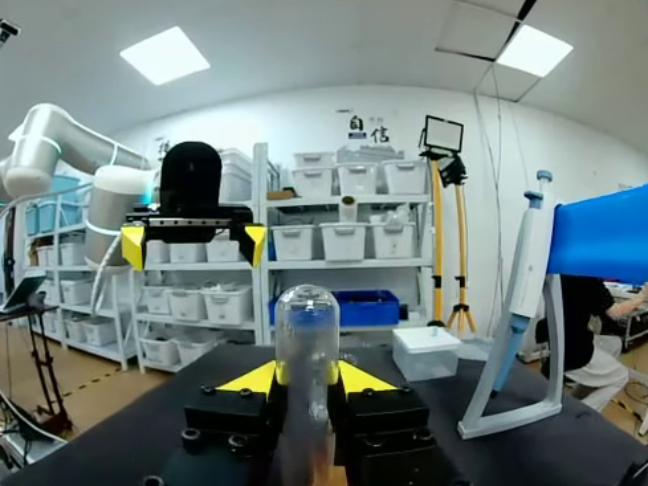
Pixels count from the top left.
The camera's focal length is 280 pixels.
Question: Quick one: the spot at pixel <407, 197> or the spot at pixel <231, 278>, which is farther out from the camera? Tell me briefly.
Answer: the spot at pixel <231, 278>

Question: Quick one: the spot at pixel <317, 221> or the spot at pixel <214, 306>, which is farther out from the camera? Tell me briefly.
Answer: the spot at pixel <317, 221>

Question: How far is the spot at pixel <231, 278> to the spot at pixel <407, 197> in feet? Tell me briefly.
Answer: Just about 5.0ft.

